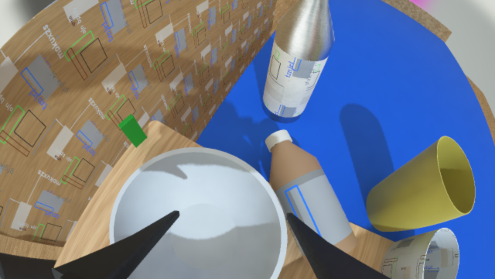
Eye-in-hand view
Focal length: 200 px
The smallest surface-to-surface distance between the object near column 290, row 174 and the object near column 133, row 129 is 6.4 inches.
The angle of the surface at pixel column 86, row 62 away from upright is 0°.
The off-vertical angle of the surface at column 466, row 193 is 0°.
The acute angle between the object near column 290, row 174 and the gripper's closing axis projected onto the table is 68°.
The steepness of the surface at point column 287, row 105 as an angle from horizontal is 90°.
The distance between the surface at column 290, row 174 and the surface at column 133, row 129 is 7.7 inches.
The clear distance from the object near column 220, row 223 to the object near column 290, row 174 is 0.7 inches.
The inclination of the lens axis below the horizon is 60°.
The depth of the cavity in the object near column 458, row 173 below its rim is 5.1 inches.
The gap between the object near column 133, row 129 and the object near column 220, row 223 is 3.0 inches.
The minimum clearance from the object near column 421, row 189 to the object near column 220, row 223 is 5.2 inches.
